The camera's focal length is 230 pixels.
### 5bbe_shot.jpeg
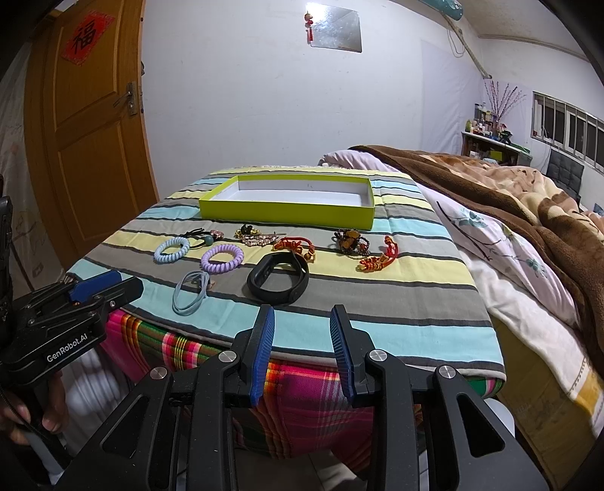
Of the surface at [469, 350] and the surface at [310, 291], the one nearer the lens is the surface at [469, 350].
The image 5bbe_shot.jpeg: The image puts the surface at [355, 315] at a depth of 191mm.
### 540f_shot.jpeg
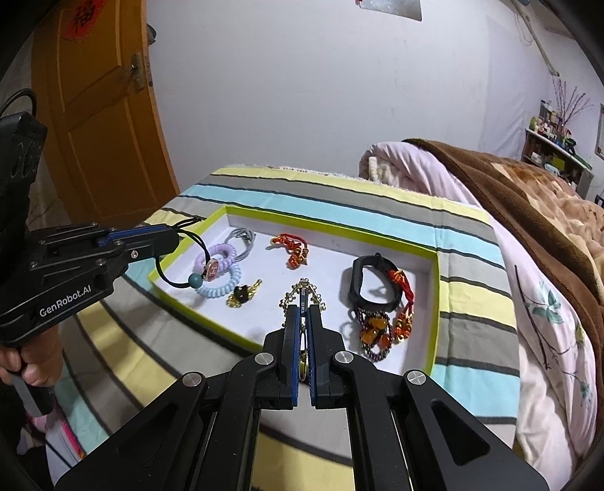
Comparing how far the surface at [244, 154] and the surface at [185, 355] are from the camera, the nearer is the surface at [185, 355].
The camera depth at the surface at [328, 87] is 1000mm.
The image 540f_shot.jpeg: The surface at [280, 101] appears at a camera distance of 1046mm.
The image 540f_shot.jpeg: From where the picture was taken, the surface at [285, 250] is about 280mm away.
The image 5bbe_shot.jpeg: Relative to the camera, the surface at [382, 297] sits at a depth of 208mm.
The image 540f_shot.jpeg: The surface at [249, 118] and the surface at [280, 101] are 189mm apart.
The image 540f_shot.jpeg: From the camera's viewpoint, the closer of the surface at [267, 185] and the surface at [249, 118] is the surface at [267, 185].
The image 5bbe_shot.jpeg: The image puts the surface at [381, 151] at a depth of 818mm.
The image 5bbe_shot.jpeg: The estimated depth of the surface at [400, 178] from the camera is 532mm.
